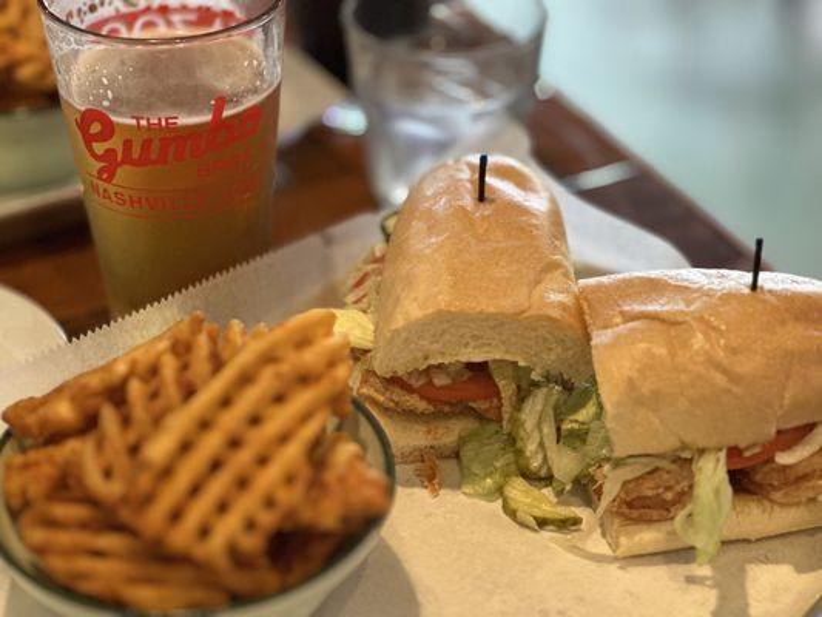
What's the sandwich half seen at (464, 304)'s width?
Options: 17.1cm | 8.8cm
8.8cm

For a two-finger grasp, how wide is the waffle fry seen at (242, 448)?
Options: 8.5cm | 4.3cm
4.3cm

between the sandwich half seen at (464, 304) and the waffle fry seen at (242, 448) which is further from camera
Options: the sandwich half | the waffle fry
the sandwich half

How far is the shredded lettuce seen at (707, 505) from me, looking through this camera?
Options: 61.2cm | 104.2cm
61.2cm

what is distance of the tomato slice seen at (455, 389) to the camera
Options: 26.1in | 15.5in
26.1in

